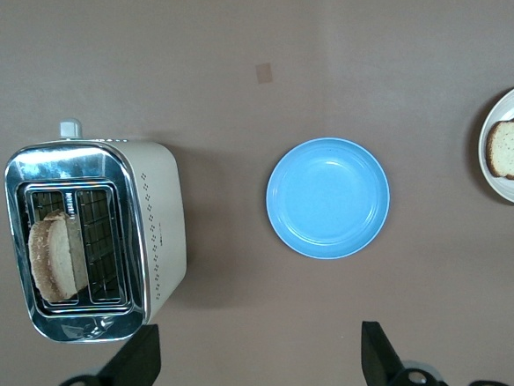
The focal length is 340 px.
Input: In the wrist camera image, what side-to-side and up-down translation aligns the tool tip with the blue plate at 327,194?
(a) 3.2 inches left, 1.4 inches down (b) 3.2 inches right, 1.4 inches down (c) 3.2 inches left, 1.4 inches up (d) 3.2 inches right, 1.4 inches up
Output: d
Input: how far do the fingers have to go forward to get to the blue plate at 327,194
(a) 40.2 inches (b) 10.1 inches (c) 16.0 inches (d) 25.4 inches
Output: c
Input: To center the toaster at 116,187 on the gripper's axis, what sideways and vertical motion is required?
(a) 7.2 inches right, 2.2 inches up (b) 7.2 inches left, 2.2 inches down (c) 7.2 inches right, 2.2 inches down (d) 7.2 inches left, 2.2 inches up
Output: d
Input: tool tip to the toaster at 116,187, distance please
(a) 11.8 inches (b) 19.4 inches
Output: a
